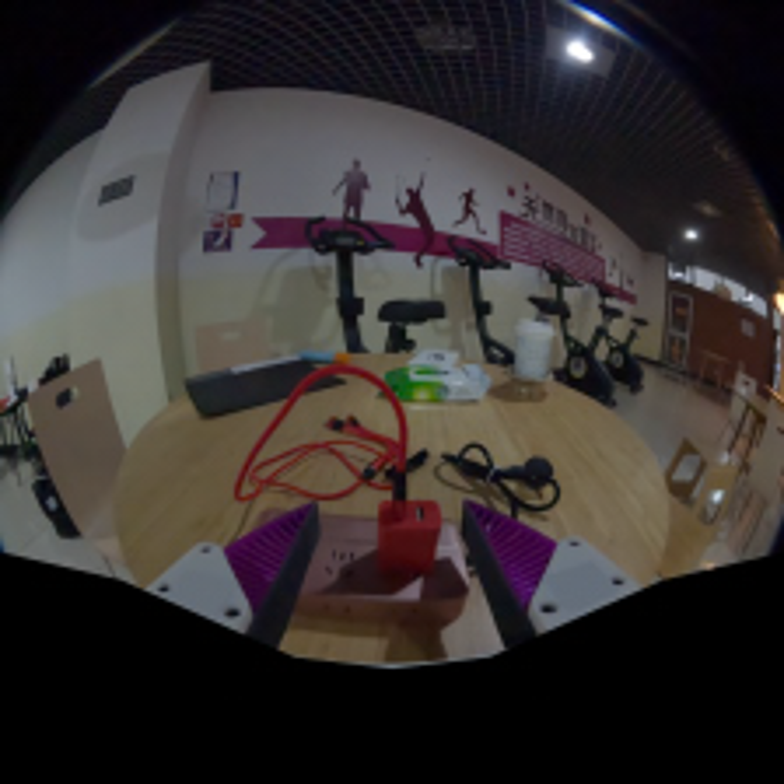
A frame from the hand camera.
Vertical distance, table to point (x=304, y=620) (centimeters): 0.0
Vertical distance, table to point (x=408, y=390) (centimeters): 1.8
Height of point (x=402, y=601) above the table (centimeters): 2.9
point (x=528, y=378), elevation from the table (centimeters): 4.0
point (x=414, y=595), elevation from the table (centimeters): 3.0
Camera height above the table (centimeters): 20.3
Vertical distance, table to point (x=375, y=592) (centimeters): 3.1
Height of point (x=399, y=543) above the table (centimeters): 6.0
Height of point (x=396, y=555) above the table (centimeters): 4.8
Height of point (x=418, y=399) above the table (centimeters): 0.0
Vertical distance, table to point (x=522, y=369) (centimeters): 5.6
